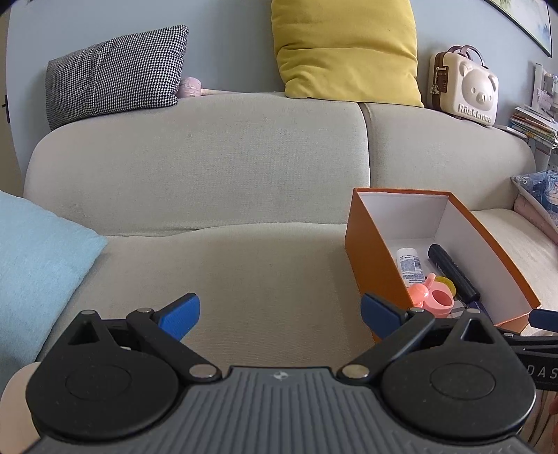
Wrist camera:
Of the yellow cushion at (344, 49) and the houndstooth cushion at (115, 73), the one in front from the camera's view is the houndstooth cushion.
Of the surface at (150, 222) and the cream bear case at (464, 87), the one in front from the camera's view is the surface at (150, 222).
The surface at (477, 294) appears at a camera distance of 331 mm.
